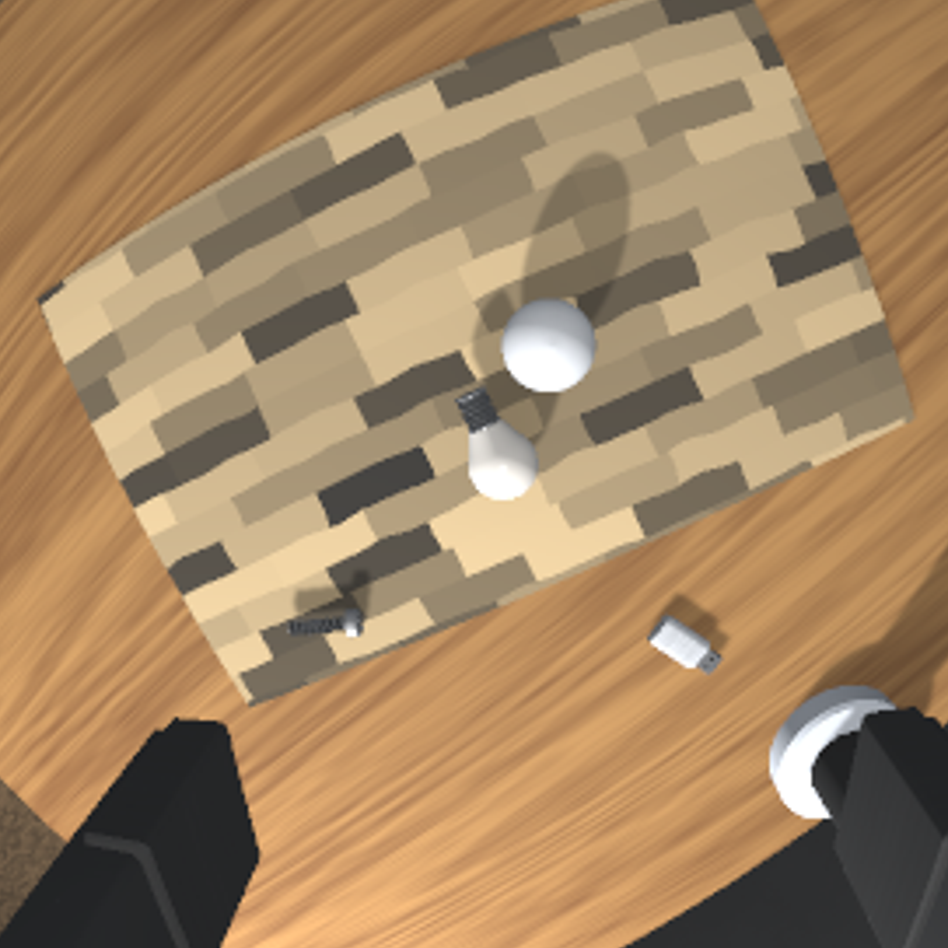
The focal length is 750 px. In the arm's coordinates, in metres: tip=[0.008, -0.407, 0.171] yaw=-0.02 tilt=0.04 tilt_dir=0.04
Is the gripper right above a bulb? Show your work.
Bulb: pixel (494, 449)
Spot straight below the gripper: (516, 437)
Gap right in the picture ≈ -0.010 m
Gap up in the picture ≈ -0.004 m
Picture right, in the arm's axes = (cos(yaw), sin(yaw)) = (cos(-0.02), sin(-0.02)) = (1.000, -0.020)
Picture up, in the arm's axes = (-sin(yaw), cos(yaw)) = (0.020, 1.000)
Move = gap right × picture right + gap up × picture up = -0.010 × (1.000, -0.020) + (-0.004) × (0.020, 1.000) = (-0.010, -0.004) m
Target = tip + move = (0.008, -0.407) + (-0.010, -0.004) = (-0.002, -0.411) m
Length of the move = √((-0.010)² + (-0.004)²) = 0.011 m
Lined up (within 0.02 m)? 0.011 < 0.02, so yes
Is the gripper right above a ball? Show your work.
Ball: pixel (547, 344)
Spot straight below the gripper: (516, 437)
Gap right in the picture ≈ 0.014 m
Gap up in the picture ≈ 0.043 m
Picture right, in the arm's axes = (cos(yaw), sin(yaw)) = (cos(-0.02), sin(-0.02)) = (1.000, -0.020)
Picture up, in the arm's axes = (-sin(yaw), cos(yaw)) = (0.020, 1.000)
Move = gap right × picture right + gap up × picture up = 0.014 × (1.000, -0.020) + 0.043 × (0.020, 1.000) = (0.015, 0.043) m
Target = tip + move = (0.008, -0.407) + (0.015, 0.043) = (0.023, -0.364) m
Length of the move = √(0.015² + 0.043²) = 0.046 m
Lined up (within 0.02 m)? 0.046 ≥ 0.02, so no
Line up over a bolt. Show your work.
Bolt: pixel (337, 624)
Spot straight below the gripper: (516, 437)
Gap right in the picture ≈ -0.096 m
Gap up in the picture ≈ -0.099 m
Picture right, in the arm's axes = (cos(yaw), sin(yaw)) = (cos(-0.02), sin(-0.02)) = (1.000, -0.020)
Picture up, in the arm's axes = (-sin(yaw), cos(yaw)) = (0.020, 1.000)
Move = gap right × picture right + gap up × picture up = -0.096 × (1.000, -0.020) + (-0.099) × (0.020, 1.000) = (-0.098, -0.097) m
Target = tip + move = (0.008, -0.407) + (-0.098, -0.097) = (-0.090, -0.504) m
Length of the move = √((-0.098)² + (-0.097)²) = 0.138 m
Lined up to begin with (within 0.02 m)? 0.138 ≥ 0.02, so no
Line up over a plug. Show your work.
Plug: pixel (683, 645)
Spot straight below the gripper: (516, 437)
Gap right in the picture ≈ 0.087 m
Gap up in the picture ≈ -0.118 m
Picture right, in the arm's axes = (cos(yaw), sin(yaw)) = (cos(-0.02), sin(-0.02)) = (1.000, -0.020)
Picture up, in the arm's axes = (-sin(yaw), cos(yaw)) = (0.020, 1.000)
Move = gap right × picture right + gap up × picture up = 0.087 × (1.000, -0.020) + (-0.118) × (0.020, 1.000) = (0.085, -0.120) m
Target = tip + move = (0.008, -0.407) + (0.085, -0.120) = (0.093, -0.527) m
Length of the move = √(0.085² + (-0.120)²) = 0.147 m
Lined up to begin with (within 0.02 m)? 0.147 ≥ 0.02, so no
